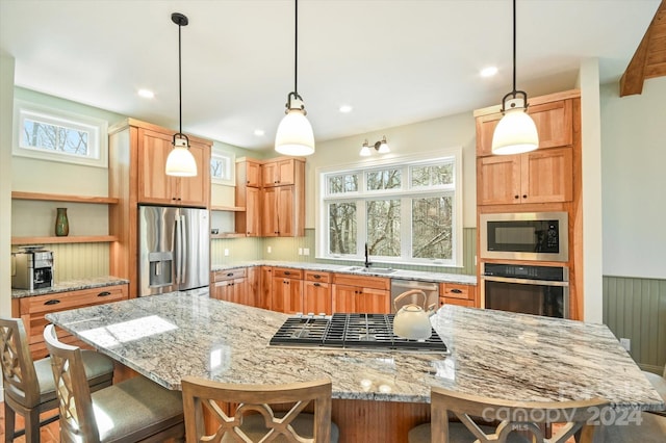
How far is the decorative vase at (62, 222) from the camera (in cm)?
331.1
